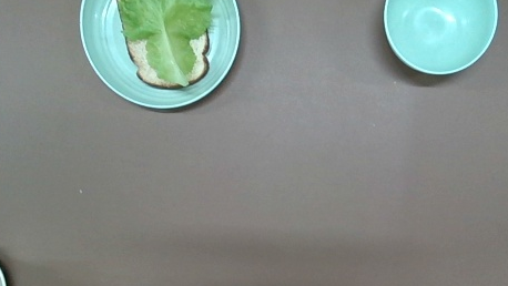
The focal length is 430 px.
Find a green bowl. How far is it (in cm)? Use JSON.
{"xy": [442, 3], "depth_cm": 53.9}
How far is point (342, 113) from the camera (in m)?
0.57
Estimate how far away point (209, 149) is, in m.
0.57
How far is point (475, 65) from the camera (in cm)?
56.0
